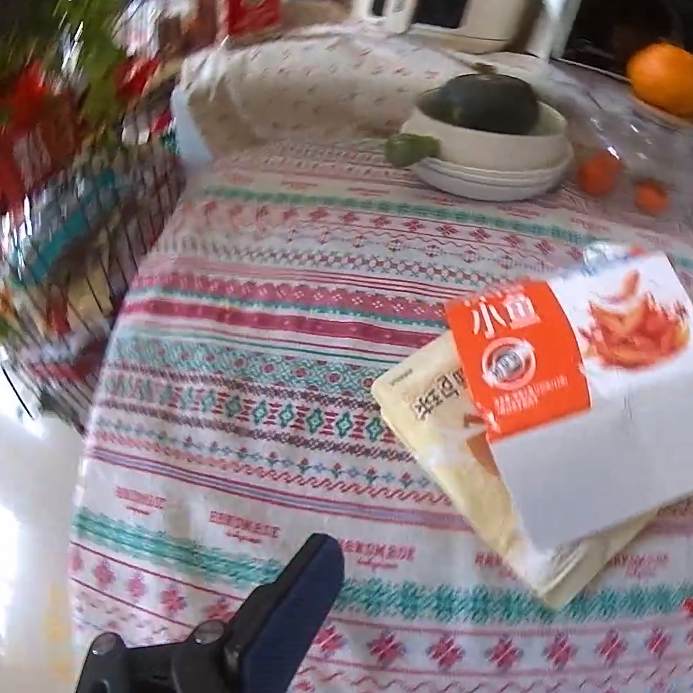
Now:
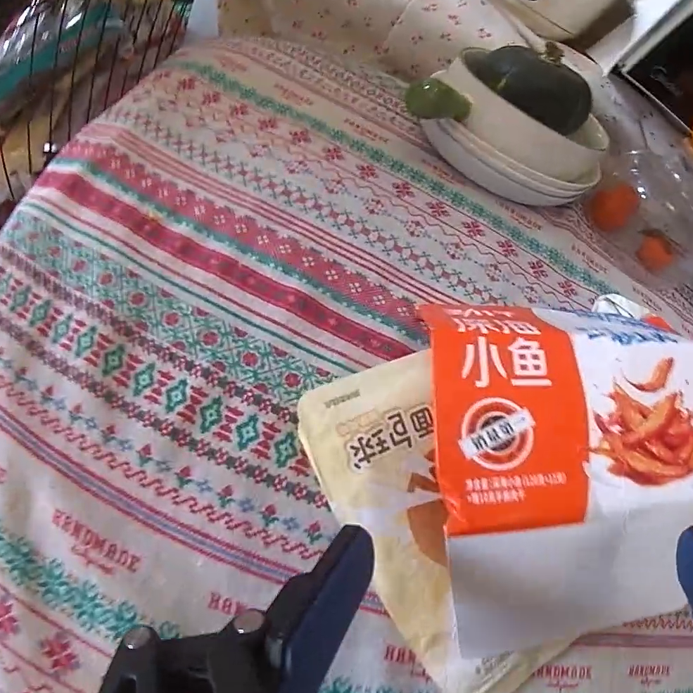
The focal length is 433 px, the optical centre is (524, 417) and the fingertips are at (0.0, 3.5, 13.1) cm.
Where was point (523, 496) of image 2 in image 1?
[537, 400]
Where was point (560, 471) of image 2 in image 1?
[561, 376]
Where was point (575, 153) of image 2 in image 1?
[540, 145]
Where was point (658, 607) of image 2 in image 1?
out of view
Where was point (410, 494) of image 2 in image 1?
[466, 429]
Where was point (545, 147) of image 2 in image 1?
[513, 150]
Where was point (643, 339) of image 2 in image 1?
[610, 267]
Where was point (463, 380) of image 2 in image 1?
[476, 336]
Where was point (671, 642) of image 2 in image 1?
out of view
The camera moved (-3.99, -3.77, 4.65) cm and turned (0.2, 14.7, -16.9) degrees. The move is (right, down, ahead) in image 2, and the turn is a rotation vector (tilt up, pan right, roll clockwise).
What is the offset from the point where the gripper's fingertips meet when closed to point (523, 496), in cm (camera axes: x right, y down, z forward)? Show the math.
Match in image 1: (537, 400)
Lens distortion: small
With the camera's turn undone = (537, 400) rotated by (-0.2, -14.7, 16.9) degrees = (430, 389)
Parallax in y = 389 − 496 = -107 px
Pixels from centre = 389 − 417 = -28 px
Depth = (focal length × move down − pixels from centre × move ahead) / parallax = (433 × (-3.77) − (-28) × 4.65) / (-107) = (-1632.41 − (-130.2)) / (-107) = -1502.21 / (-107) = 14.0 cm
Right of the camera = (x − centre x) × depth / focal length = (523 − 524) × 14.0 / 433 = 0.0 cm
Down from the camera = (y − centre y) × depth / focal length = (496 − 417) × 14.0 / 433 = 2.6 cm
Offset = (right, down, depth) − fingertips = (0.0, 2.6, 14.0) − (0.0, 3.5, 13.1) = (0.0, -0.9, 0.9) cm
Would the fingertips close on that exact spot? maybe
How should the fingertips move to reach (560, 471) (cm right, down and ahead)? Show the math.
Match in image 1: (561, 376)
Lens distortion: small
With the camera's turn undone = (561, 376) rotated by (-0.2, -14.7, 16.9) degrees = (461, 373)
Parallax in x = 461 − 560 = -99 px
Pixels from centre = 461 − 524 = -63 px
Depth = (focal length × move right − pixels from centre × move ahead) / parallax = (433 × (-3.99) − (-63) × 4.65) / (-99) = (-1727.67 − (-292.95)) / (-99) = -1434.72 / (-99) = 14.5 cm
Right of the camera = (x − centre x) × depth / focal length = (560 − 524) × 14.5 / 433 = 1.2 cm
Down from the camera = (y − centre y) × depth / focal length = (471 − 417) × 14.5 / 433 = 1.8 cm
Offset = (right, down, depth) − fingertips = (1.2, 1.8, 14.5) − (0.0, 3.5, 13.1) = (1.2, -1.7, 1.4) cm
Would the fingertips close on that exact spot? no
